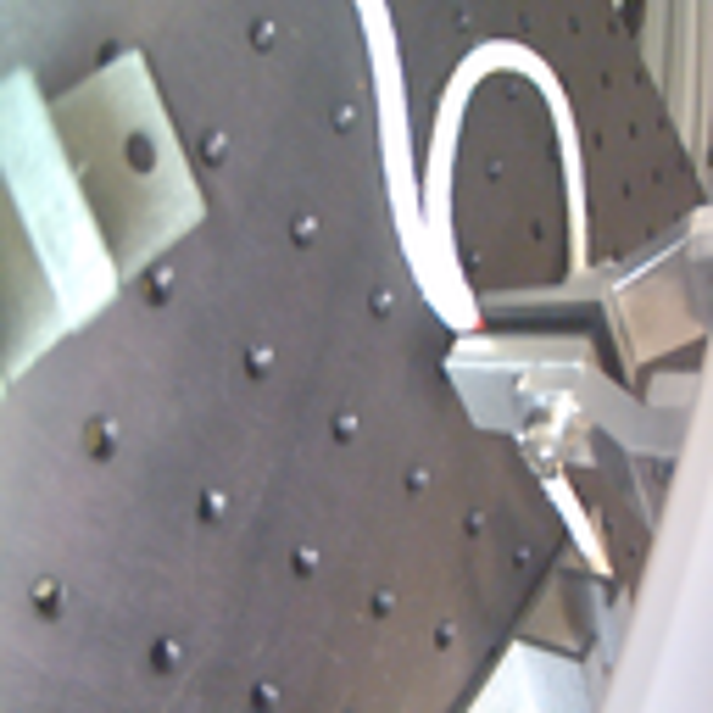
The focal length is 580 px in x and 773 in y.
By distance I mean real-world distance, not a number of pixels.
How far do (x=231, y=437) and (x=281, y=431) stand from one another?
1.2cm

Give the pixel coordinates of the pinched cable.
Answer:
[431,253]

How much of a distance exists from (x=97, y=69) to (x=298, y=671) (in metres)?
0.103

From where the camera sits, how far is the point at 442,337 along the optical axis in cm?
15.2

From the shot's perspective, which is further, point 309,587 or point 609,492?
point 609,492

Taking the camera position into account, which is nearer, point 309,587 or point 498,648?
point 309,587

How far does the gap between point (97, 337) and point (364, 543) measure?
7.0 centimetres

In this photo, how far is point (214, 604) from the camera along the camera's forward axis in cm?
11.2

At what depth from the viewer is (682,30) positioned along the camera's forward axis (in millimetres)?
552

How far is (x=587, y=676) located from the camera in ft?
0.477

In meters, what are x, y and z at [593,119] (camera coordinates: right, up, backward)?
(0.092, 0.068, -0.205)

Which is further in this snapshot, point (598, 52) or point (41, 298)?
point (598, 52)

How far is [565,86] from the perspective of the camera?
194 mm

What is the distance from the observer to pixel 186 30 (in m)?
0.111

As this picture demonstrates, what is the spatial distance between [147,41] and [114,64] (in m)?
0.010

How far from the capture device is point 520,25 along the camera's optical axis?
184 millimetres

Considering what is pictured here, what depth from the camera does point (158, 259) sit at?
0.107m

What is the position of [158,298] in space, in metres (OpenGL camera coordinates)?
(-0.038, 0.008, -0.111)
